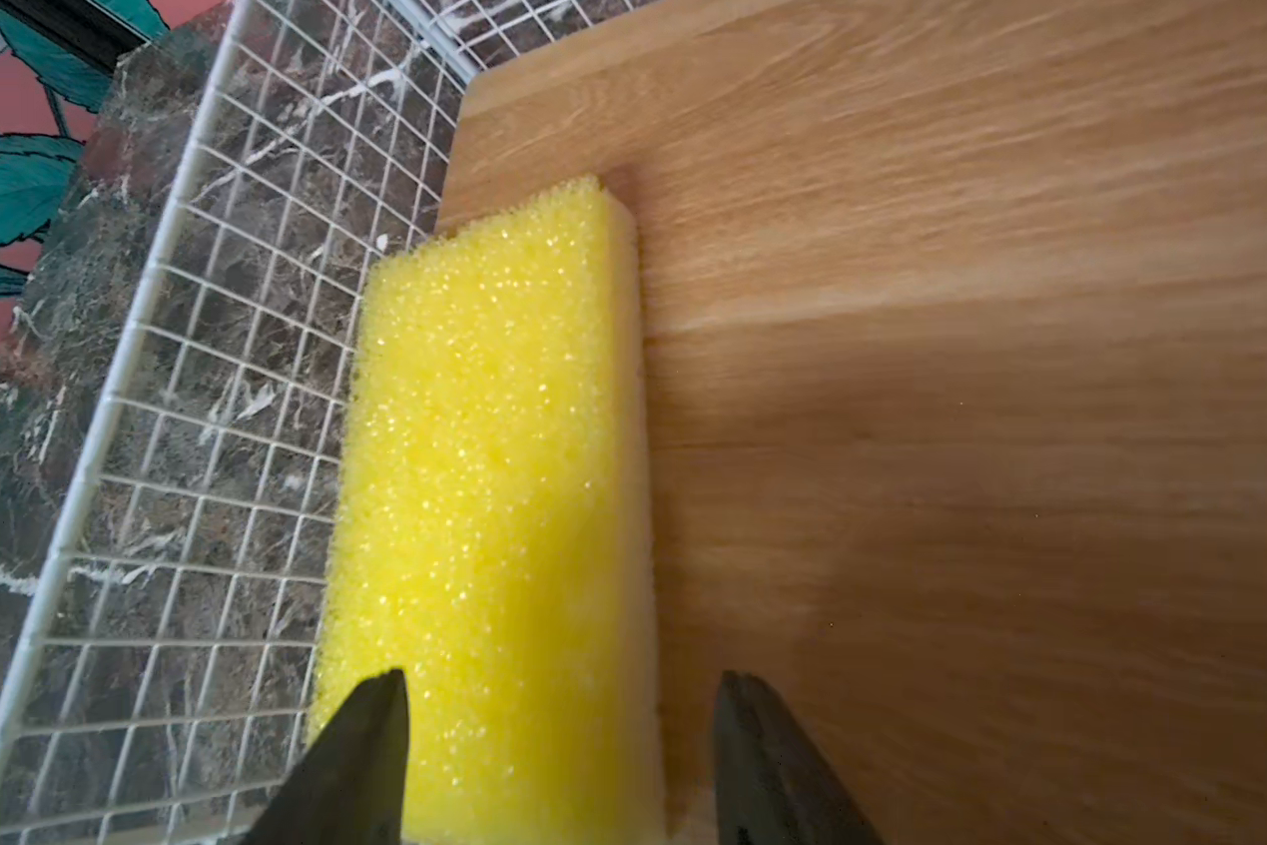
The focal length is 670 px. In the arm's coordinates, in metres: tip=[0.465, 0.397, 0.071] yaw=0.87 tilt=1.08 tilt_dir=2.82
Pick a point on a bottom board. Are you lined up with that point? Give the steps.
Bottom board: at (1057, 333)
Spot straight below the gripper: (602, 716)
Error right in the picture ≈ 0.074 m
Error up in the picture ≈ 0.049 m
Picture right, in the arm's axes = (cos(yaw), sin(yaw)) = (cos(0.87), sin(0.87)) = (0.645, 0.764)
Picture up, in the arm's axes = (-sin(yaw), cos(yaw)) = (-0.764, 0.645)
Move = error right · picture right + error up · picture up = 0.074 · (0.645, 0.764) + 0.049 · (-0.764, 0.645) = (0.010, 0.088) m
Goal = tip + move = (0.465, 0.397) + (0.010, 0.088) = (0.475, 0.485) m
Length of the move = √(0.010² + 0.088²) = 0.089 m
Lined up (within 0.02 m)? 0.089 ≥ 0.02, so no
